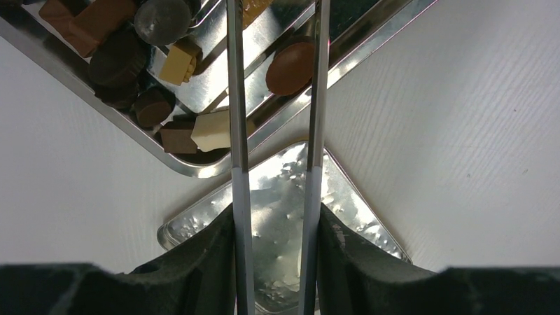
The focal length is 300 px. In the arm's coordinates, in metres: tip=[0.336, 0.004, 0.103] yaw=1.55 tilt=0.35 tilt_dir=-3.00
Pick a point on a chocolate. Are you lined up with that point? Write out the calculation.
Chocolate: pixel (118, 59)
Spot straight below the gripper: (285, 132)
Gap right in the picture ≈ -0.100 m
Gap up in the picture ≈ 0.057 m
Picture right, in the arm's axes = (cos(yaw), sin(yaw)) = (cos(1.55), sin(1.55)) = (0.021, 1.000)
Picture up, in the arm's axes = (-sin(yaw), cos(yaw)) = (-1.000, 0.021)
Move = gap right * picture right + gap up * picture up = -0.100 * (0.021, 1.000) + 0.057 * (-1.000, 0.021) = (-0.059, -0.099) m
New position = tip + move = (0.336, 0.004) + (-0.059, -0.099) = (0.277, -0.095) m
Distance to move = sqrt((-0.059)^2 + (-0.099)^2) = 0.115 m
Lined up (within 0.02 m)? 0.115 >= 0.02, so no
